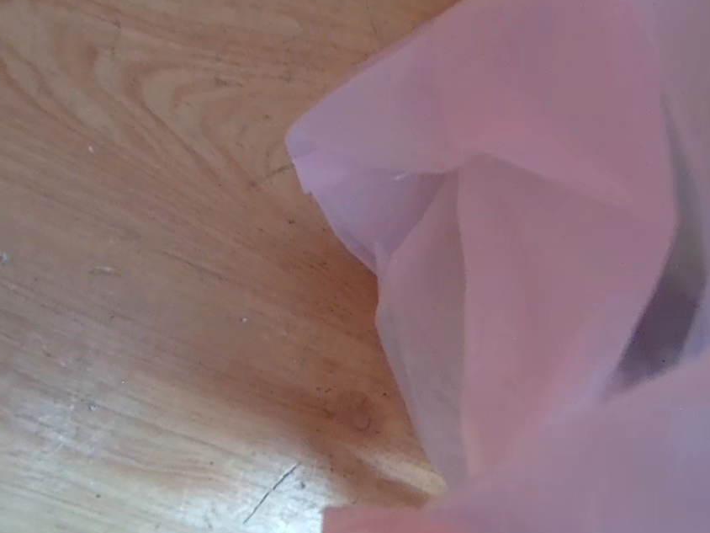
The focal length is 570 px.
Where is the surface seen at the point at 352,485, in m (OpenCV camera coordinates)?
(0.000, 0.059, 0.159)

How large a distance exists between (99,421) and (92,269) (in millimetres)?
36

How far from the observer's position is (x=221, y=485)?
15.4 cm

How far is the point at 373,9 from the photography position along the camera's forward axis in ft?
0.502

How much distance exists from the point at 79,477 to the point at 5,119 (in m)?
0.083

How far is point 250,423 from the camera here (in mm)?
154

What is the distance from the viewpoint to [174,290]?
14.9 centimetres

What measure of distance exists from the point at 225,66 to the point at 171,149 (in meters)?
0.024

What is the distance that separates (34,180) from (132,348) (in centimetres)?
4.3

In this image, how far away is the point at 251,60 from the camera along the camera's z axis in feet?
0.490

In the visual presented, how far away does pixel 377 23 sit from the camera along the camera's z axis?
0.153 meters

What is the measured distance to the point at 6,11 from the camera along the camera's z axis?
0.463ft

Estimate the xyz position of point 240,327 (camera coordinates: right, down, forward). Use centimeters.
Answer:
(-2.9, 1.6, 15.2)

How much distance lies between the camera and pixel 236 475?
6.07 inches

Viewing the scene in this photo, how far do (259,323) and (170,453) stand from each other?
3.9 centimetres

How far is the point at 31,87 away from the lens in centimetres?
14.3

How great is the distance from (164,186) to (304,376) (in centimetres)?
5.8

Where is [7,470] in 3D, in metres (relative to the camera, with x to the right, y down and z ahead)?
(-0.085, 0.048, 0.146)
